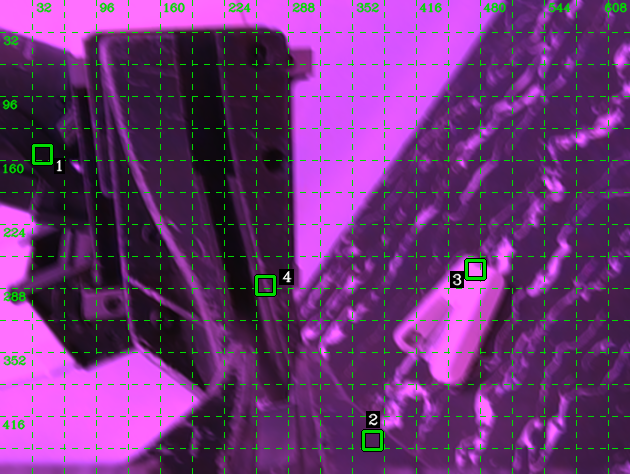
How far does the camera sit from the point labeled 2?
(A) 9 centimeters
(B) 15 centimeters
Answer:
(A) 9 centimeters
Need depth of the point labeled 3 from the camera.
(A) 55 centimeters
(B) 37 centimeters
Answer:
(A) 55 centimeters
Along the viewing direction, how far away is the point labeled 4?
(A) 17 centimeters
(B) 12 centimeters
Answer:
(A) 17 centimeters
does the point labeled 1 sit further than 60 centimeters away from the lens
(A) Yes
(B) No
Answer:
(B) No
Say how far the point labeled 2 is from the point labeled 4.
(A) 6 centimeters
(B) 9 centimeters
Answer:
(B) 9 centimeters
